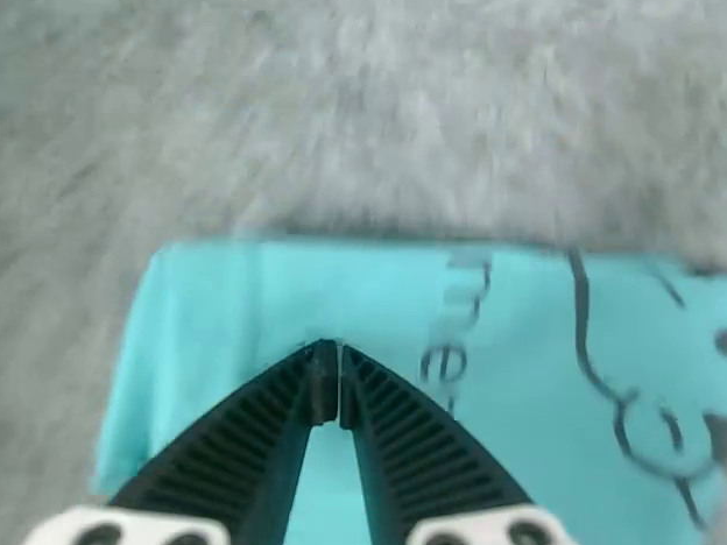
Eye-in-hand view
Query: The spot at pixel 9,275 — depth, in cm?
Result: 14.8
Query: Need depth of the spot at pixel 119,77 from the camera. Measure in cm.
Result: 14.5
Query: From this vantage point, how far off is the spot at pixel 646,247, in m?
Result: 0.163
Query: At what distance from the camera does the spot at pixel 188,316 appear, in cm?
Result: 14.1
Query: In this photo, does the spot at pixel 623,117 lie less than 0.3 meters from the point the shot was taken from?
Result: yes
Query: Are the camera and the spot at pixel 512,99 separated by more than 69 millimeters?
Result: yes
